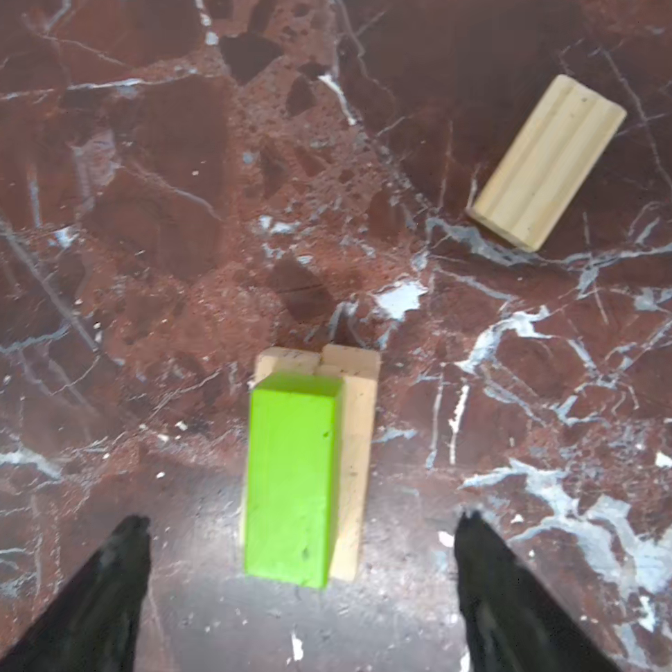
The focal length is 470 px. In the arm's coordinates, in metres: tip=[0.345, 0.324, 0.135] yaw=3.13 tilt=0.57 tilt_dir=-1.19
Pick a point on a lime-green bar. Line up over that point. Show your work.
Lime-green bar: at (294, 402)
Going straight down, the gripper lands at: (337, 443)
Error right in the picture ≈ -0.015 m
Error up in the picture ≈ 0.013 m
Picture right, in the arm's axes = (cos(yaw), sin(yaw)) = (cos(3.13), sin(3.13)) = (-1.000, 0.012)
Picture up, in the arm's axes = (-sin(yaw), cos(yaw)) = (-0.012, -1.000)
Move = error right × picture right + error up × picture up = -0.015 × (-1.000, 0.012) + 0.013 × (-0.012, -1.000) = (0.015, -0.013) m
New position = tip + move = (0.345, 0.324) + (0.015, -0.013) = (0.360, 0.311) m
Length of the move = √(0.015² + (-0.013)²) = 0.01985 m
Lined up before the move (within 0.02 m)? 0.01985 < 0.02, so yes
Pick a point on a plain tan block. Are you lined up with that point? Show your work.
Plain tan block: at (566, 134)
Going straight down, the gripper lands at: (337, 443)
Error right in the picture ≈ 0.085 m
Error up in the picture ≈ 0.105 m
Picture right, in the arm's axes = (cos(yaw), sin(yaw)) = (cos(3.13), sin(3.13)) = (-1.000, 0.012)
Picture up, in the arm's axes = (-sin(yaw), cos(yaw)) = (-0.012, -1.000)
Move = error right × picture right + error up × picture up = 0.085 × (-1.000, 0.012) + 0.105 × (-0.012, -1.000) = (-0.086, -0.104) m
New position = tip + move = (0.345, 0.324) + (-0.086, -0.104) = (0.259, 0.220) m
Length of the move = √((-0.086)² + (-0.104)²) = 0.135 m
Lined up (within 0.02 m)? 0.135 ≥ 0.02, so no
